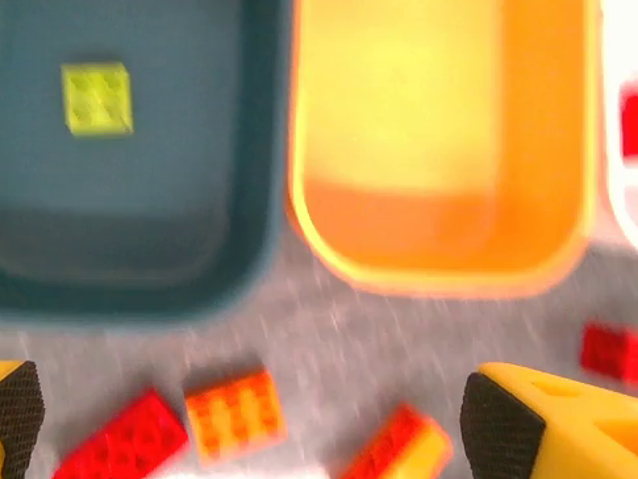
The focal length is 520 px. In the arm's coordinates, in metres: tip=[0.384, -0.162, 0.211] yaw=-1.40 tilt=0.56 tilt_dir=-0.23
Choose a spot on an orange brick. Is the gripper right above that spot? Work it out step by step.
Orange brick: pixel (236, 411)
Spot straight below the gripper: (172, 282)
Gap right in the picture ~ 0.032 m
Gap up in the picture ~ -0.067 m
Picture right, in the arm's axes = (cos(yaw), sin(yaw)) = (cos(-1.40), sin(-1.40)) = (0.170, -0.985)
Picture up, in the arm's axes = (-sin(yaw), cos(yaw)) = (0.985, 0.170)
Move = gap right * picture right + gap up * picture up = 0.032 * (0.170, -0.985) + (-0.067) * (0.985, 0.170) = (-0.061, -0.043) m
New position = tip + move = (0.384, -0.162) + (-0.061, -0.043) = (0.323, -0.205) m
Distance to move = sqrt((-0.061)**2 + (-0.043)**2) = 0.075 m
Lined up (within 0.02 m)? 0.075 >= 0.02, so no
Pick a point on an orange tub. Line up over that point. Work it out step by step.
Orange tub: pixel (396, 75)
Spot straight below the gripper: (172, 282)
Gap right in the picture ~ 0.137 m
Gap up in the picture ~ 0.120 m
Picture right, in the arm's axes = (cos(yaw), sin(yaw)) = (cos(-1.40), sin(-1.40)) = (0.170, -0.985)
Picture up, in the arm's axes = (-sin(yaw), cos(yaw)) = (0.985, 0.170)
Move = gap right * picture right + gap up * picture up = 0.137 * (0.170, -0.985) + 0.120 * (0.985, 0.170) = (0.141, -0.115) m
New position = tip + move = (0.384, -0.162) + (0.141, -0.115) = (0.525, -0.277) m
Distance to move = sqrt(0.141**2 + (-0.115)**2) = 0.182 m
Already lined up (within 0.02 m)? 0.182 >= 0.02, so no
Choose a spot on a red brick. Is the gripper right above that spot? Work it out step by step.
Red brick: pixel (120, 450)
Spot straight below the gripper: (172, 282)
Gap right in the picture ~ -0.027 m
Gap up in the picture ~ -0.083 m
Picture right, in the arm's axes = (cos(yaw), sin(yaw)) = (cos(-1.40), sin(-1.40)) = (0.170, -0.985)
Picture up, in the arm's axes = (-sin(yaw), cos(yaw)) = (0.985, 0.170)
Move = gap right * picture right + gap up * picture up = -0.027 * (0.170, -0.985) + (-0.083) * (0.985, 0.170) = (-0.086, 0.012) m
New position = tip + move = (0.384, -0.162) + (-0.086, 0.012) = (0.298, -0.150) m
Distance to move = sqrt((-0.086)**2 + 0.012**2) = 0.087 m
Lined up (within 0.02 m)? 0.087 >= 0.02, so no
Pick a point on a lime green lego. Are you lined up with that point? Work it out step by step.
Lime green lego: pixel (98, 98)
Spot straight below the gripper: (172, 282)
Gap right in the picture ~ -0.037 m
Gap up in the picture ~ 0.096 m
Picture right, in the arm's axes = (cos(yaw), sin(yaw)) = (cos(-1.40), sin(-1.40)) = (0.170, -0.985)
Picture up, in the arm's axes = (-sin(yaw), cos(yaw)) = (0.985, 0.170)
Move = gap right * picture right + gap up * picture up = -0.037 * (0.170, -0.985) + 0.096 * (0.985, 0.170) = (0.088, 0.053) m
New position = tip + move = (0.384, -0.162) + (0.088, 0.053) = (0.472, -0.109) m
Distance to move = sqrt(0.088**2 + 0.053**2) = 0.103 m
Lined up (within 0.02 m)? 0.103 >= 0.02, so no
